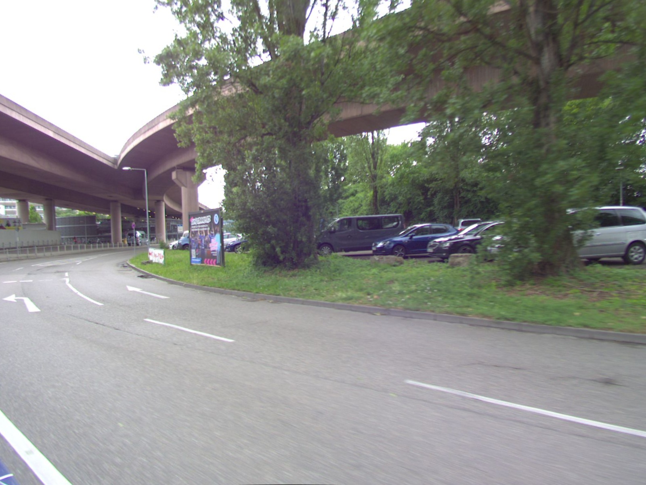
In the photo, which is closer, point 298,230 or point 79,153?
point 298,230

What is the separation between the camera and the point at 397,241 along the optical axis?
56.7 feet

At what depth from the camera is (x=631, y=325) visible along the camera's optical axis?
6593 millimetres

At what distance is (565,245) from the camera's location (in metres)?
9.91

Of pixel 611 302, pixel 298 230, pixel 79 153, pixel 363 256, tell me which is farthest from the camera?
pixel 79 153

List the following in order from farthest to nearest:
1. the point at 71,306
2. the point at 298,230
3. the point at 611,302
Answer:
the point at 298,230 → the point at 71,306 → the point at 611,302

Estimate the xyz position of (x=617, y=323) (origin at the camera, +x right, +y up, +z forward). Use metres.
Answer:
(4.55, -1.22, 6.64)

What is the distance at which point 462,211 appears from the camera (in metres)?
36.0

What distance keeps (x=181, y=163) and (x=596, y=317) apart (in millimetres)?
44985

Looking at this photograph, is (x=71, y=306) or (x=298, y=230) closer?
(x=71, y=306)

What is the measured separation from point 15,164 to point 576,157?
54.2m

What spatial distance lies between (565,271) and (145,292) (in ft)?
37.7

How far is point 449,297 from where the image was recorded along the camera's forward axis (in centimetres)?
894

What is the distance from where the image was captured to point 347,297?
32.7ft

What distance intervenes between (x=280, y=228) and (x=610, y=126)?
31.8 feet

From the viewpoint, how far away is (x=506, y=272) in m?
10.7

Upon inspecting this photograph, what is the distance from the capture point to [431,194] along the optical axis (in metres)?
43.6

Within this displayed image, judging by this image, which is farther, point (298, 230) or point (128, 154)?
point (128, 154)

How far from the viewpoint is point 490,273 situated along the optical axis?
433 inches

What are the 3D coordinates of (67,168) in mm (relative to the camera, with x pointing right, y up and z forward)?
(-35538, 9976, 53414)

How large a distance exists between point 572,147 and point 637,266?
3798mm

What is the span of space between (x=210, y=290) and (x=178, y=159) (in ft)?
122

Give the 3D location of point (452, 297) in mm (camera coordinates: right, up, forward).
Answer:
(2751, -1140, 8871)
